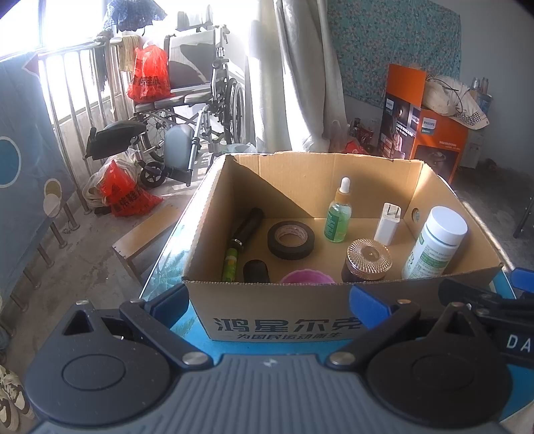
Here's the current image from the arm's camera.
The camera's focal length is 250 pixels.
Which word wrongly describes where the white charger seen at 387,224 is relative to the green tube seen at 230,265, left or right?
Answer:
Left
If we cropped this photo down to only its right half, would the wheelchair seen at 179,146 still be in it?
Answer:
No
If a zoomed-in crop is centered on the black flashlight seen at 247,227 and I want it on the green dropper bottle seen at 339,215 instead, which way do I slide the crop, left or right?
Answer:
Right
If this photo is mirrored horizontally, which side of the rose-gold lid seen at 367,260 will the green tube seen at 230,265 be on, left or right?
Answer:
Right
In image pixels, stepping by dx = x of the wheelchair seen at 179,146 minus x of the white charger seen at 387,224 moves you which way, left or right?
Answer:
Left
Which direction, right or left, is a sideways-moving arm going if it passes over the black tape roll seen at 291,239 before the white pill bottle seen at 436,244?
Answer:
Right
